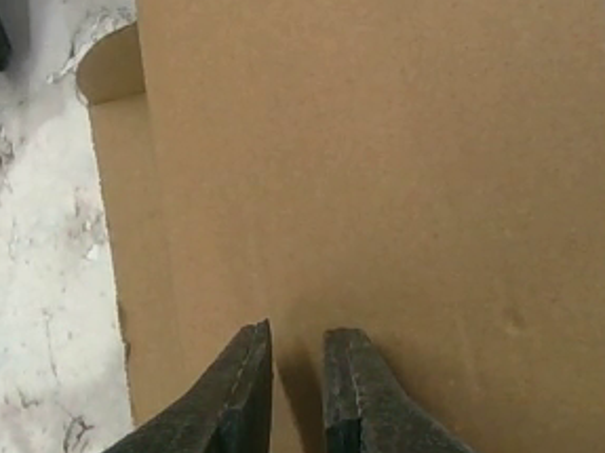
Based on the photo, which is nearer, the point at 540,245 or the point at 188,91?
the point at 540,245

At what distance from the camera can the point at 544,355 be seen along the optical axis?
0.135m

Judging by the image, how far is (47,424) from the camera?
246mm

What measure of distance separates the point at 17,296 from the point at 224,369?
15.5 centimetres

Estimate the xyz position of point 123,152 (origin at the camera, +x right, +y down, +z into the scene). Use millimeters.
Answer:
(-48, -20, 228)

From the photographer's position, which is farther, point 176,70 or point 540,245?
point 176,70

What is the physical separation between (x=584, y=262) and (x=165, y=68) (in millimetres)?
92

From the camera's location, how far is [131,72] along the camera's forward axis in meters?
0.211

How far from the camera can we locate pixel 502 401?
138 mm

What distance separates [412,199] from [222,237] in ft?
0.130

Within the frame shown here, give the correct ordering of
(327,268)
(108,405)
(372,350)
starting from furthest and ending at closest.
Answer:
(108,405) → (327,268) → (372,350)

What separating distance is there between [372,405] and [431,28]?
0.244 ft

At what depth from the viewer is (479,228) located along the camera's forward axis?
0.141m

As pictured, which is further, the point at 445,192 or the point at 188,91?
the point at 188,91

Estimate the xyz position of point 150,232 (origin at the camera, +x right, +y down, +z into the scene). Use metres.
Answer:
(-0.040, 0.002, 0.224)

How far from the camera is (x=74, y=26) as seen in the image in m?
0.253

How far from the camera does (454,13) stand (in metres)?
0.146

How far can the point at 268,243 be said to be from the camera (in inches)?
6.28

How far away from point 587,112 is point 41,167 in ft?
0.570

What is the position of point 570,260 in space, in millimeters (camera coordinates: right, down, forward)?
(44, 6, 134)

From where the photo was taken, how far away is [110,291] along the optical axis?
239 mm

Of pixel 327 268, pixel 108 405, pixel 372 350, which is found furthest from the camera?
pixel 108 405
